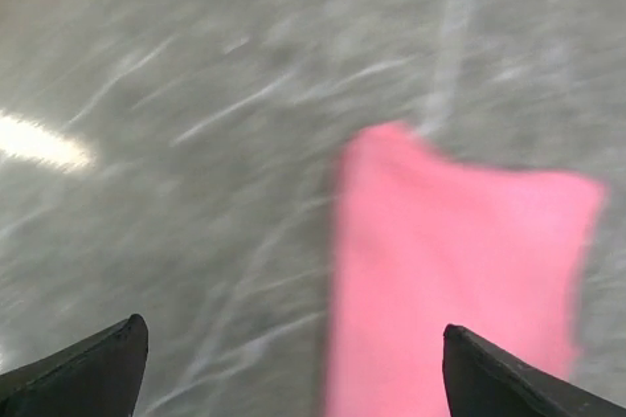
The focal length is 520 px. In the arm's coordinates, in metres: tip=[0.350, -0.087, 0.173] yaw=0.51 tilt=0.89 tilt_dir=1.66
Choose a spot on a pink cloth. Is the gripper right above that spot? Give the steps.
Pink cloth: pixel (445, 242)
Where the gripper would land: (176, 279)
Gap right in the picture: about 0.180 m
Gap up in the picture: about 0.021 m
Picture right, in the arm's axes = (cos(yaw), sin(yaw)) = (cos(0.51), sin(0.51)) = (0.873, 0.488)
Picture up, in the arm's axes = (-sin(yaw), cos(yaw)) = (-0.488, 0.873)
Move = gap right * picture right + gap up * picture up = 0.180 * (0.873, 0.488) + 0.021 * (-0.488, 0.873) = (0.147, 0.106) m
Target = tip + move = (0.350, -0.087) + (0.147, 0.106) = (0.497, 0.019) m
Length of the move = sqrt(0.147^2 + 0.106^2) = 0.181 m
Lined up (within 0.02 m)? 0.181 >= 0.02, so no
